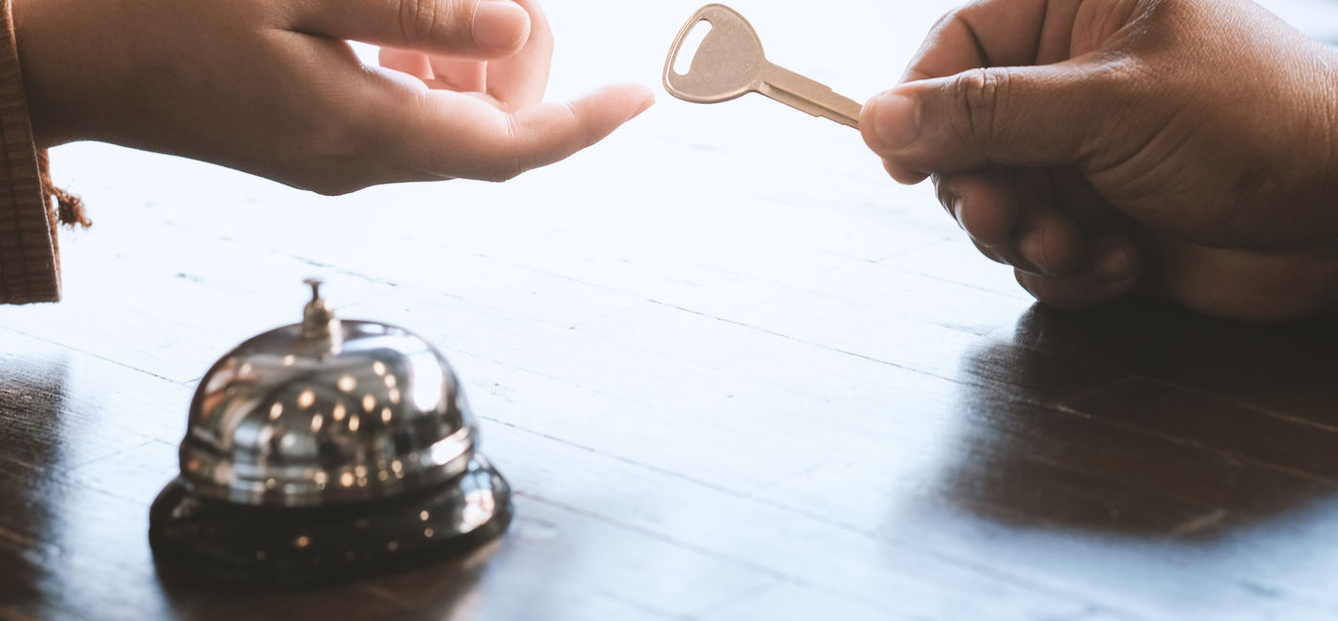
- the key blade located at (809, 96) camera distance (centimeters): 62
- foreground pick, point (32, 249) vs the bell base located at (325, 531): bell base located at (325, 531)
- true distance the key blade located at (809, 96) to the silver service bell located at (328, 460) (centimeters): 23
- the silver service bell located at (328, 460) z-depth (centimeters): 45
- nearest pick (point (1235, 224), point (941, 526)): point (941, 526)
- point (421, 430) camera range (centimeters): 46
- spatial distance point (1235, 224) to the bell base located at (325, 531) (centimeters): 31
